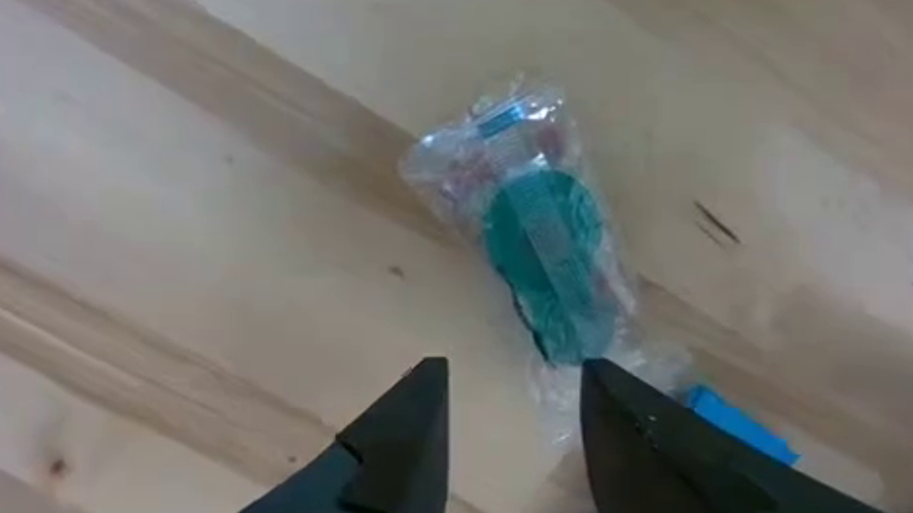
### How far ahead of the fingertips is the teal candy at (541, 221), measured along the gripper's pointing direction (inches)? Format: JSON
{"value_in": 1.4}

